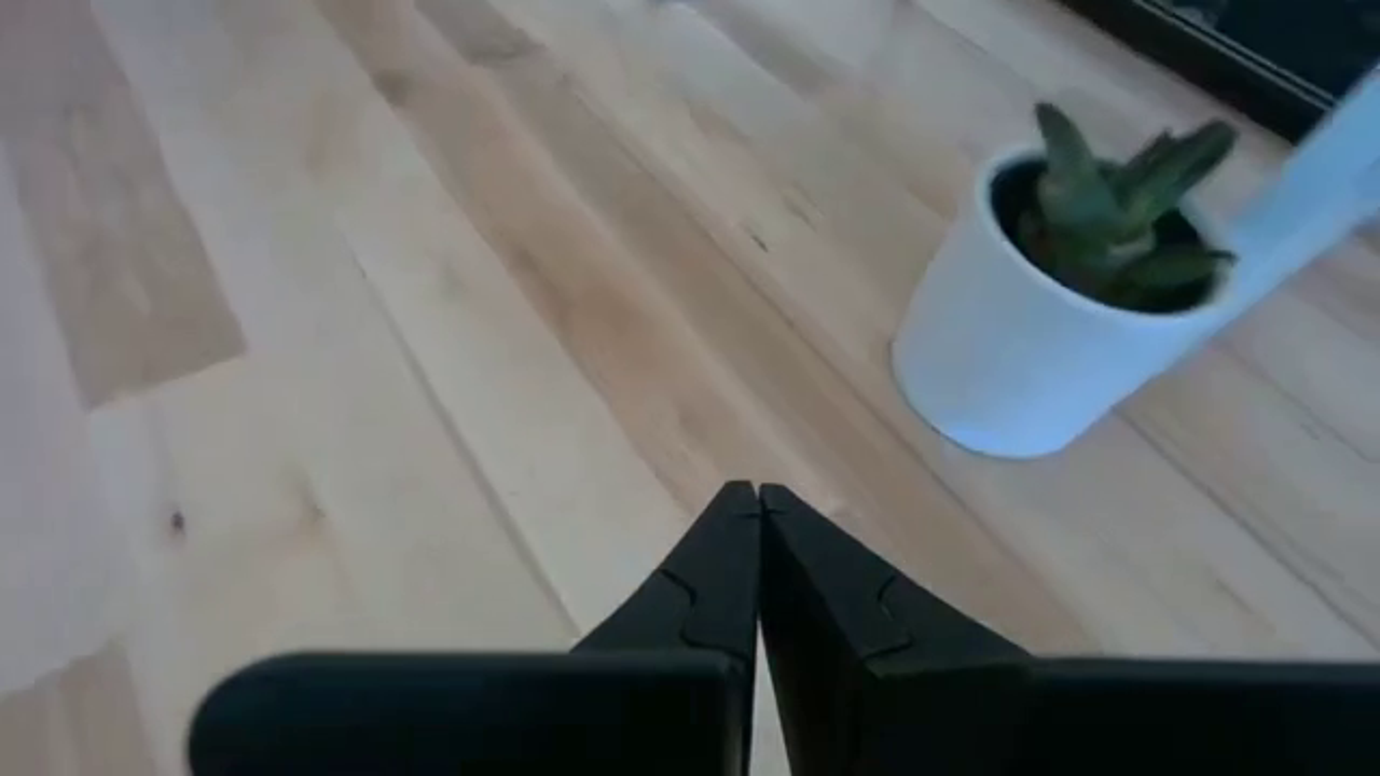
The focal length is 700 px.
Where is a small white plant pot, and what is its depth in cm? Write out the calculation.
Position in the image: (1018, 356)
Edge pixels: (937, 257), (1133, 390)
Span in the image = √((1133 - 937)² + (390 - 257)²) = 237 px
True span ≈ 6.7 cm
Distance from the camera = focal length × true span / span in the image = 700 × 6.7 / 237 = 19.8 cm
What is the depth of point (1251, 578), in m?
0.218
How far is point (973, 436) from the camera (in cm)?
22.7
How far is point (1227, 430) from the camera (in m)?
0.251
